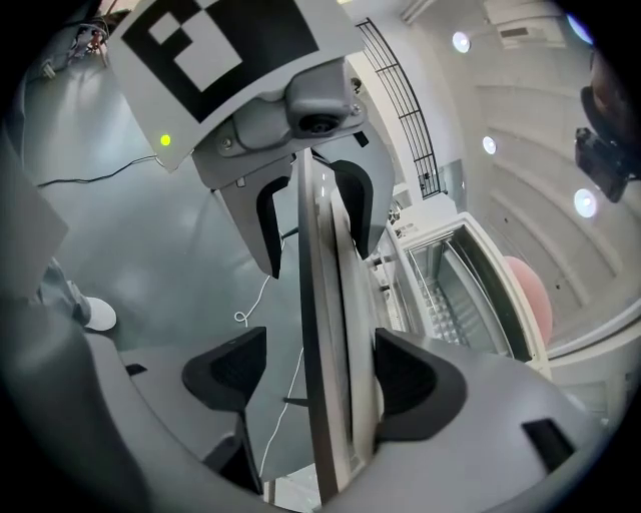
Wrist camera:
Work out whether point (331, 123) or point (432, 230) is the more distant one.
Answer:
Point (432, 230).
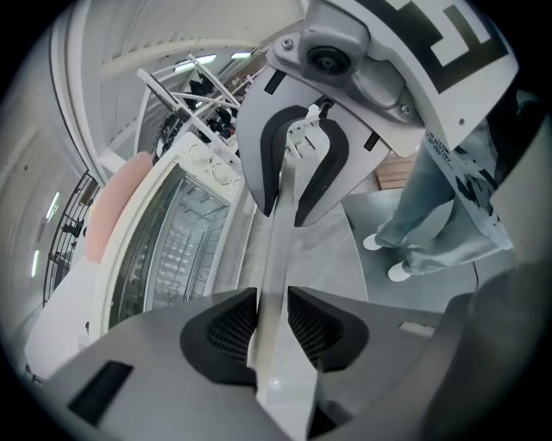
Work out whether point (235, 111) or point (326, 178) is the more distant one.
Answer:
Point (235, 111).
